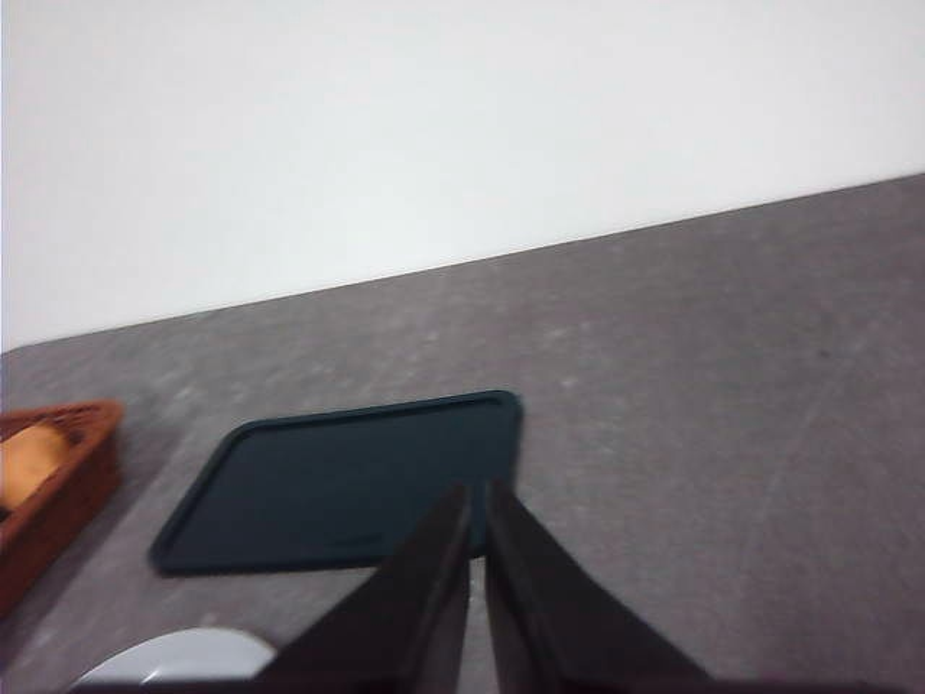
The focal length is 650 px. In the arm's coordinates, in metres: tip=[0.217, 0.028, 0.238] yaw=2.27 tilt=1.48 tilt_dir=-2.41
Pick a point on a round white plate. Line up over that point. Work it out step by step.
Round white plate: pixel (191, 654)
Where the gripper would land: below the picture
Offset right in the picture ≈ -0.233 m
Offset up in the picture ≈ 0.163 m
Picture right, in the arm's axes = (cos(yaw), sin(yaw)) = (cos(2.27), sin(2.27)) = (-0.644, 0.765)
Picture up, in the arm's axes = (-sin(yaw), cos(yaw)) = (-0.765, -0.644)
Move = offset right × picture right + offset up × picture up = -0.233 × (-0.644, 0.765) + 0.163 × (-0.765, -0.644) = (0.025, -0.283) m
New position = tip + move = (0.217, 0.028) + (0.025, -0.283) = (0.242, -0.255) m
Length of the move = √(0.025² + (-0.283)²) = 0.284 m
Lined up already (within 0.02 m)? 0.284 ≥ 0.02, so no
